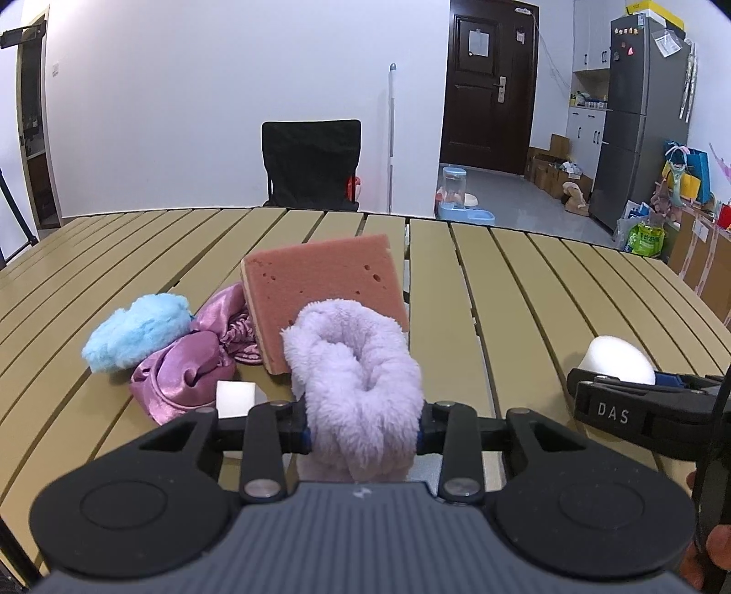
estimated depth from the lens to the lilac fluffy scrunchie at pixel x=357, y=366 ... 0.125 m
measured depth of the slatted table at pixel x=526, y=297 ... 0.310 m
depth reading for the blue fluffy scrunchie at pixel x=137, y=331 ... 0.173 m
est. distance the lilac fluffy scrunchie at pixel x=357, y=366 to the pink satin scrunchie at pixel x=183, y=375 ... 0.098 m
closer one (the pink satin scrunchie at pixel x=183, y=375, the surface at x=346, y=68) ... the pink satin scrunchie at pixel x=183, y=375
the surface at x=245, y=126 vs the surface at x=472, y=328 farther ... the surface at x=245, y=126
